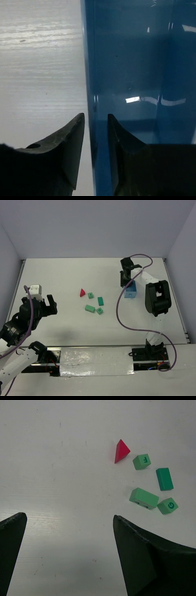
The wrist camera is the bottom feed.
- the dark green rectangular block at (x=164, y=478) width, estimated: 1.3 inches
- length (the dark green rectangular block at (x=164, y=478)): 2.4 inches
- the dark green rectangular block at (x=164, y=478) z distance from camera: 16.4 inches
